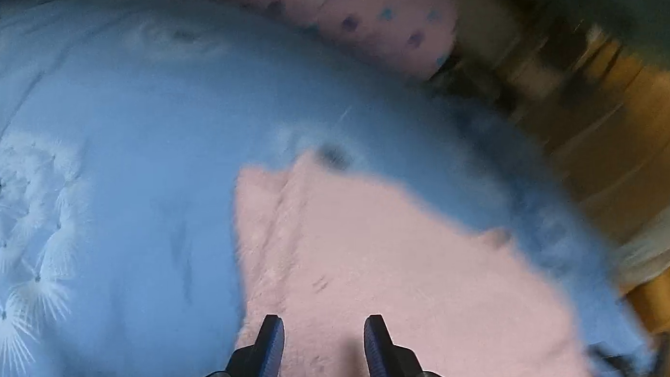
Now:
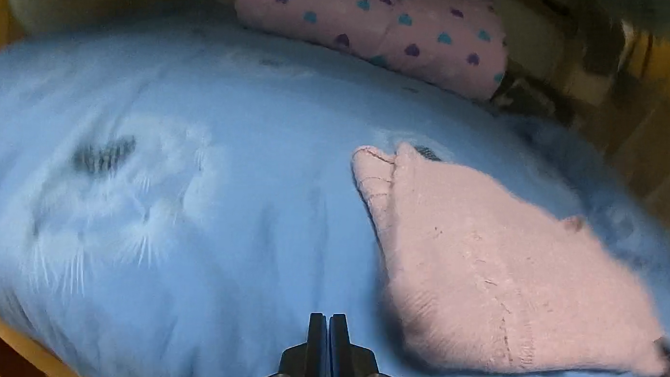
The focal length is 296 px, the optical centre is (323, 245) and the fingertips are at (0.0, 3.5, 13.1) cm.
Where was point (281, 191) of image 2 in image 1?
[142, 245]
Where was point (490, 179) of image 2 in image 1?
[401, 192]
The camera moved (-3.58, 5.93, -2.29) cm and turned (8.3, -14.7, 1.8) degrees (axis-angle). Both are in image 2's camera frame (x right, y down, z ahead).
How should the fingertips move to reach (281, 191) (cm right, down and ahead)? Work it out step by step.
Same point in image 1: (142, 245)
Lens distortion: large, but it mostly cancels out here
Without the rotation = (142, 245) rotated by (-8.3, 14.7, -1.8) degrees = (233, 290)
Disparity in y = 290 − 191 = 99 px
Pixels from centre = 290 − 245 = 45 px
Depth = (focal length × move down − pixels from centre × move ahead) / disparity = (296 × 5.93 − 45 × (-2.29)) / 99 = (1755.28 − (-103.05)) / 99 = 1858.33 / 99 = 18.8 cm
Right of the camera = (x − centre x) × depth / focal length = (281 − 323) × 18.8 / 296 = -2.7 cm
Down from the camera = (y − centre y) × depth / focal length = (191 − 245) × 18.8 / 296 = -3.4 cm
From the fingertips = (right, down, depth) − fingertips = (-2.7, -3.4, 18.8) − (0.0, 3.5, 13.1) = (-2.7, -6.9, 5.7) cm
If I closed now, would that point be between the fingertips? no
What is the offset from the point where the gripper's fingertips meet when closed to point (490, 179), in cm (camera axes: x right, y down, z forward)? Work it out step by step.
Same point in image 1: (401, 192)
Lens distortion: too large to triangulate
Estimated depth ≈ 26.7 cm
Right of the camera ≈ 17.4 cm
Down from the camera ≈ -6.9 cm
From the fingertips = (right, down, depth) − fingertips = (17.4, -6.9, 26.7) − (0.0, 3.5, 13.1) = (17.4, -10.4, 13.6) cm
If I closed now, would that point be between the fingertips? no
